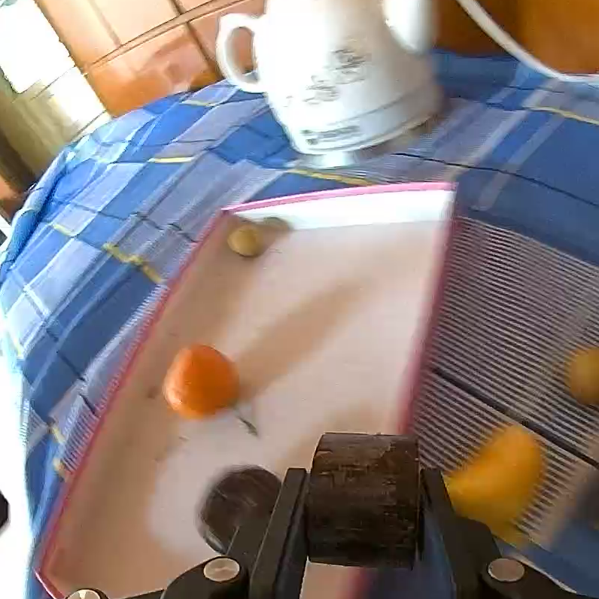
1. Looking at the picture, what's the actual width of the dark brown round fruit seen at x=364, y=498? Roughly is fine.
around 27 mm
2. Between the pink-edged tray seen at x=424, y=314 and the dark brown round fruit seen at x=364, y=498, which is at greater depth?
the pink-edged tray
